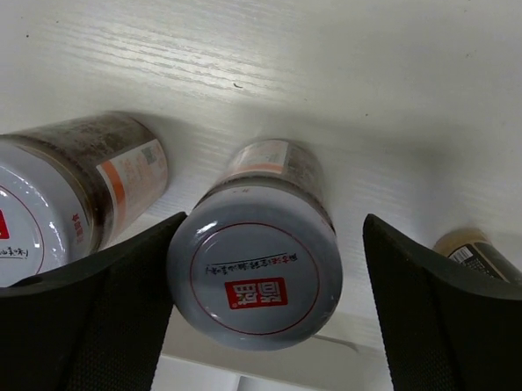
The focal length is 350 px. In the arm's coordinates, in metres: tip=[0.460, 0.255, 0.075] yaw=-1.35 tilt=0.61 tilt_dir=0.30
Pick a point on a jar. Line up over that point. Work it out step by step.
Jar: at (255, 264)
Going straight down, the gripper lands at: (275, 221)
Gap right in the picture ≈ -0.003 m
Gap up in the picture ≈ 0.001 m
Picture right, in the arm's axes = (cos(yaw), sin(yaw)) = (cos(-1.35), sin(-1.35)) = (0.219, -0.976)
Picture up, in the arm's axes = (-sin(yaw), cos(yaw)) = (0.976, 0.219)
Move = gap right × picture right + gap up × picture up = -0.003 × (0.219, -0.976) + 0.001 × (0.976, 0.219) = (0.000, 0.003) m
Target = tip + move = (0.460, 0.255) + (0.000, 0.003) = (0.460, 0.258) m
Length of the move = √(0.000² + 0.003²) = 0.003 m
Lined up before the move (within 0.02 m)? 0.003 < 0.02, so yes
